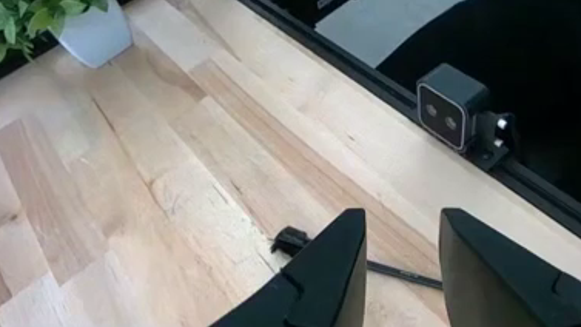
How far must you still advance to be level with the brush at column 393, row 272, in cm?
About 17.0 cm along the axis.

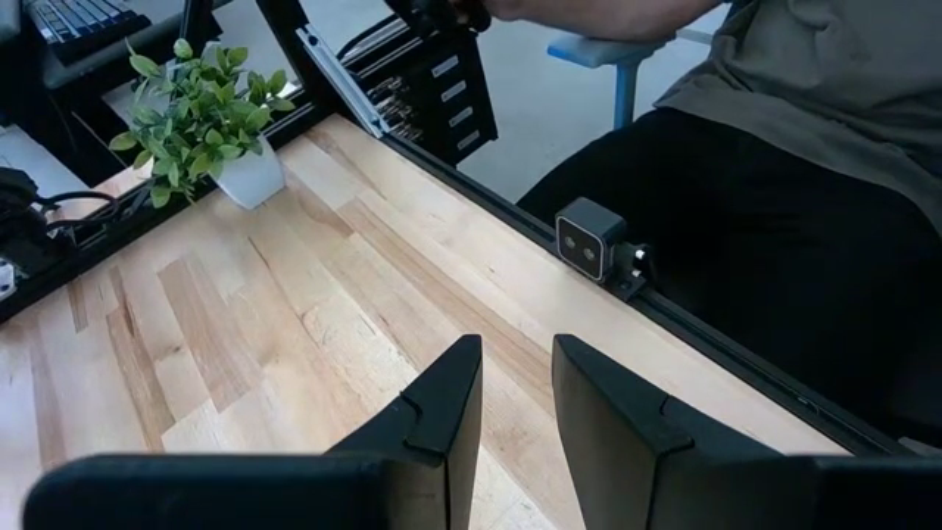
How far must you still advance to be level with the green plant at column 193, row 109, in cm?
About 35.3 cm along the axis.

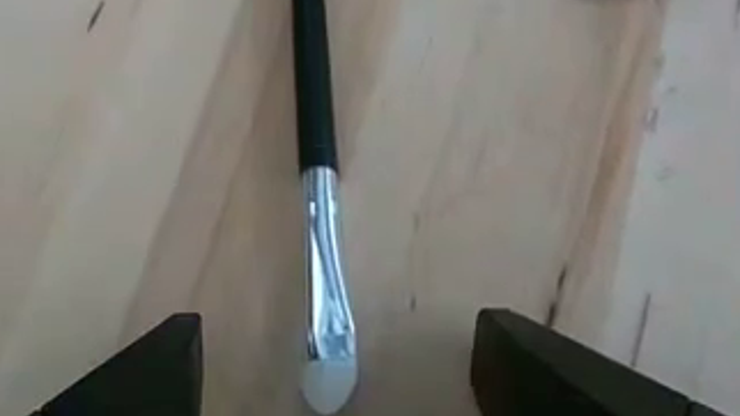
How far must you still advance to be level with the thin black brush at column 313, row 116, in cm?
About 2.0 cm along the axis.

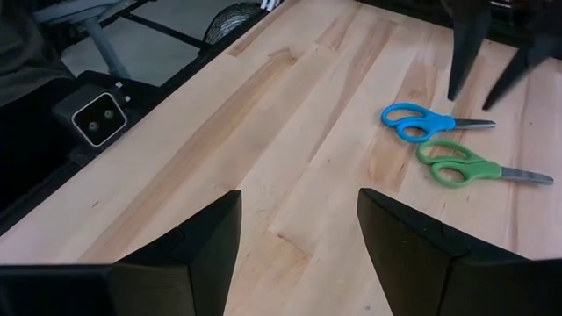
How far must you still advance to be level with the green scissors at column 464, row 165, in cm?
About 16.4 cm along the axis.

